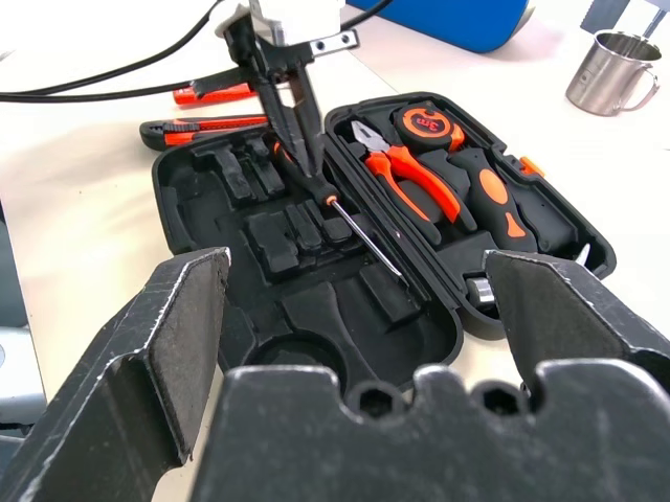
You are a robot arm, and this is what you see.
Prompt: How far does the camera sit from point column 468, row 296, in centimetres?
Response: 27 centimetres

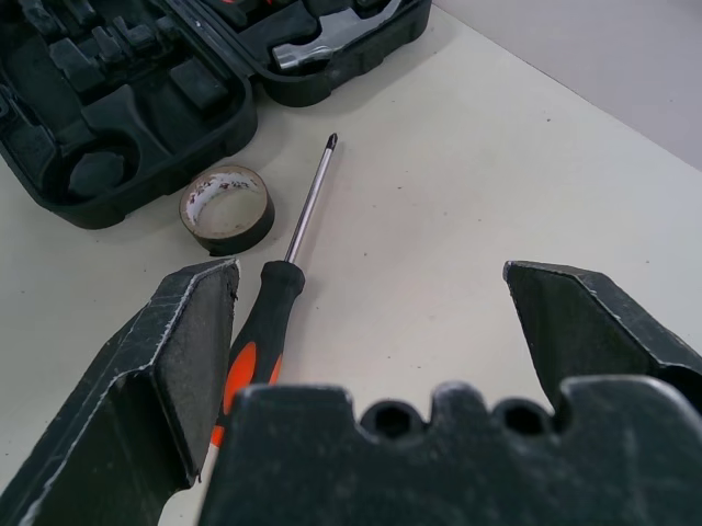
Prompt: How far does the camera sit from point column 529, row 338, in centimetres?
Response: 9 centimetres

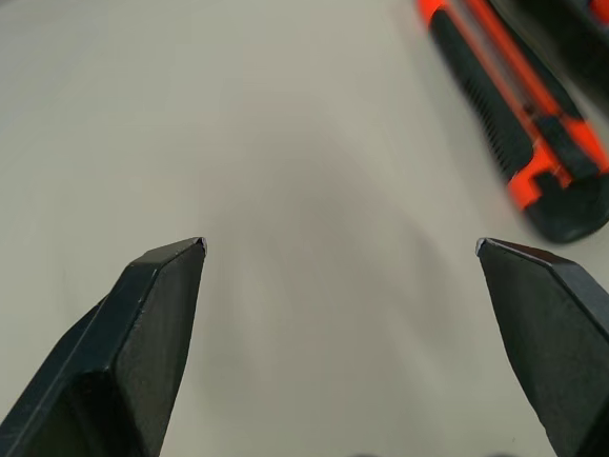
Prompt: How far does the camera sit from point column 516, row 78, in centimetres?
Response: 17 centimetres

